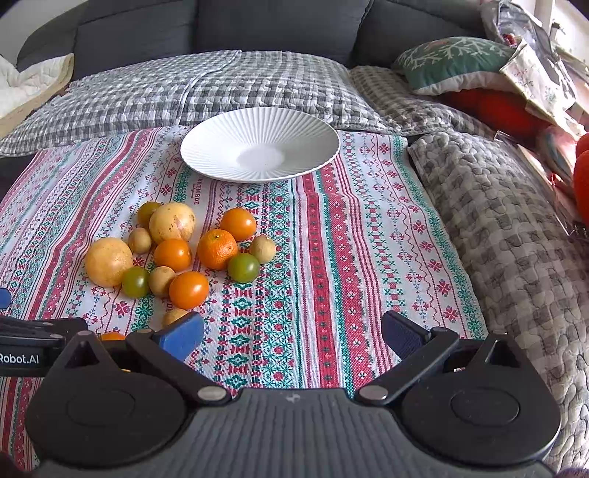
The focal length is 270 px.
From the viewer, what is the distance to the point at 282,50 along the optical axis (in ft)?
2.362

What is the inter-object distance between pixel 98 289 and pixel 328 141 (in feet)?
1.099

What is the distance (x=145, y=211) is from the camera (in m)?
0.274

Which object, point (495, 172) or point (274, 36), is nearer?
point (495, 172)

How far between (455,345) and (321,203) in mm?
248

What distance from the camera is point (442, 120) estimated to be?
39.8cm

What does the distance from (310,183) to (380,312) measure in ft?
0.615

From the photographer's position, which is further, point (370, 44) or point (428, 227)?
point (370, 44)

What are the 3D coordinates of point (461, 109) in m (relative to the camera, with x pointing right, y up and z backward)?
(0.369, 0.305, -0.455)

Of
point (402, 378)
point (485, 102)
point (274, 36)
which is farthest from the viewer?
point (274, 36)

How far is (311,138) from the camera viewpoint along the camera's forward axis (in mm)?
374

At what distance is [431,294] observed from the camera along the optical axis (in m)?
0.241

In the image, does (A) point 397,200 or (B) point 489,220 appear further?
(A) point 397,200

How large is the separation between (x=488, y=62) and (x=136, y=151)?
69.3 centimetres

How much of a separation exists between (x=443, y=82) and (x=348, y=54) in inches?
18.35

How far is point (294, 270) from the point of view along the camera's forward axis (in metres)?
0.256

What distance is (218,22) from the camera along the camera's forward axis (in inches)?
26.23

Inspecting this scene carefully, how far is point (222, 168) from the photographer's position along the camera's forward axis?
0.334m

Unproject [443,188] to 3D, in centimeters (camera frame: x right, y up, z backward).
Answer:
(21.8, 8.9, -34.7)

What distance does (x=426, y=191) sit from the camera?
1.210ft

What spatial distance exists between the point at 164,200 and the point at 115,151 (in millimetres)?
202

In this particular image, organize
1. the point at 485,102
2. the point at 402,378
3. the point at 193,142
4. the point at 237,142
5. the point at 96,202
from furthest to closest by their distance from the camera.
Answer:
the point at 485,102 → the point at 237,142 → the point at 193,142 → the point at 96,202 → the point at 402,378

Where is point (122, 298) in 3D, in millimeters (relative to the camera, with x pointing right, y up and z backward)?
(-163, -47, -224)
